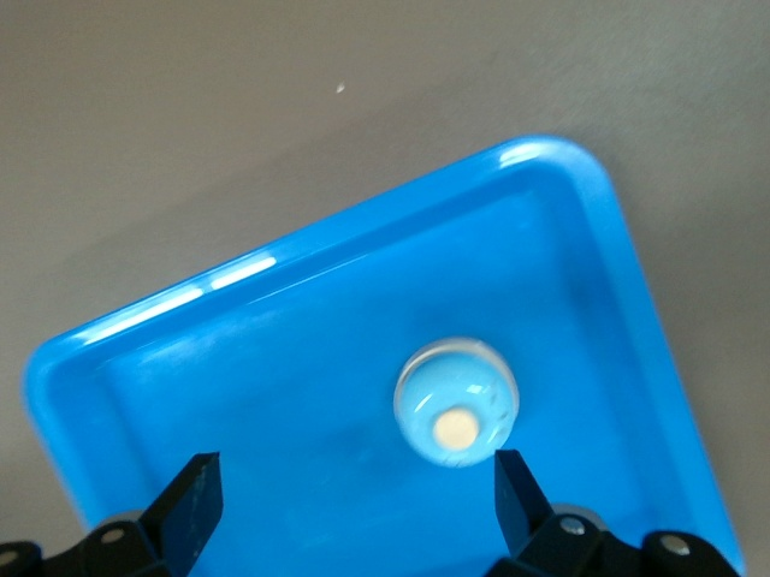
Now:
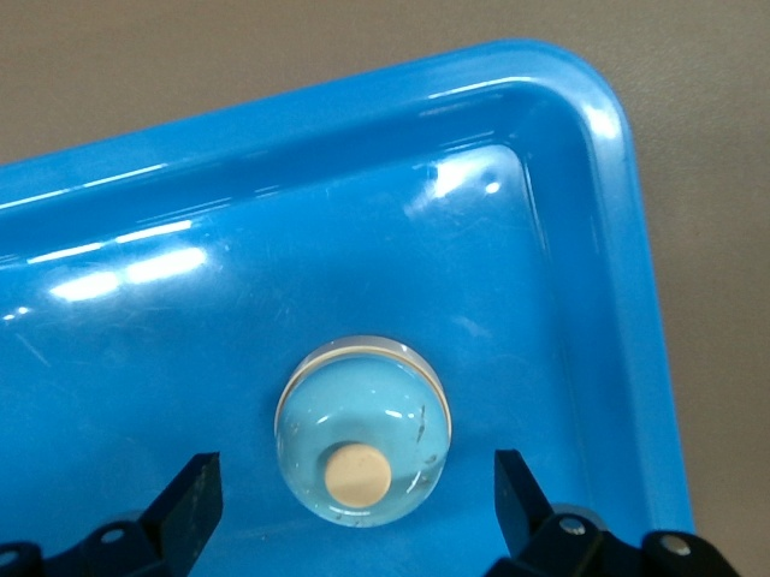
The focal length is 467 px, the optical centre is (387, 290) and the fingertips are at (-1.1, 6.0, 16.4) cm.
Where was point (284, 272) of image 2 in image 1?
[383, 304]
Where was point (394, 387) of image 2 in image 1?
[471, 371]
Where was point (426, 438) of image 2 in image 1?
[498, 402]
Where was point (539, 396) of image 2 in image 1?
[579, 360]
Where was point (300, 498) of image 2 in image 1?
[419, 451]
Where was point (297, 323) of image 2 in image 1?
[398, 338]
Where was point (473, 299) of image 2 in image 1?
[519, 299]
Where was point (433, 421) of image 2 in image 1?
[502, 389]
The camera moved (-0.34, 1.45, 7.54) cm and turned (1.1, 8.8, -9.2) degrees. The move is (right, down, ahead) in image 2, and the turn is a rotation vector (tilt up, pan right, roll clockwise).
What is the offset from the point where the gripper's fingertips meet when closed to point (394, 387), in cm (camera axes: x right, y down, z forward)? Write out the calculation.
In image 1: (471, 371)
Lens distortion: small, but there's too little parallax to triangulate reliably
Estimated depth ≈ 15.0 cm
Right of the camera = (x − centre x) × depth ÷ focal length = (394 − 387) × 15.0 ÷ 467 = 0.2 cm
Down from the camera = (y − centre y) × depth ÷ focal length = (387 − 290) × 15.0 ÷ 467 = 3.1 cm
Offset = (right, down, depth) − fingertips = (0.2, 3.1, 15.0) − (-1.1, 6.0, 16.4) = (1.3, -2.9, -1.4) cm
Between the fingers? no
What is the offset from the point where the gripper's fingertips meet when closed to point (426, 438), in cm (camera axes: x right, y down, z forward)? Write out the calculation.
In image 1: (498, 402)
Lens distortion: small
Without the rotation = (498, 402) rotated by (-1.1, -8.8, 9.2) degrees = (405, 419)
Disparity in x = 405 − 426 = -21 px
Pixels from centre = 405 − 387 = 18 px
Depth = (focal length × move right − pixels from centre × move ahead) ÷ disparity = (467 × (-0.34) − 18 × 7.54) ÷ (-21) = (-158.78 − 135.72) ÷ (-21) = -294.5 ÷ (-21) = 14.0 cm
Right of the camera = (x − centre x) × depth ÷ focal length = (426 − 387) × 14.0 ÷ 467 = 1.2 cm
Down from the camera = (y − centre y) × depth ÷ focal length = (438 − 290) × 14.0 ÷ 467 = 4.4 cm
Offset = (right, down, depth) − fingertips = (1.2, 4.4, 14.0) − (-1.1, 6.0, 16.4) = (2.3, -1.6, -2.4) cm
Between the fingers? maybe
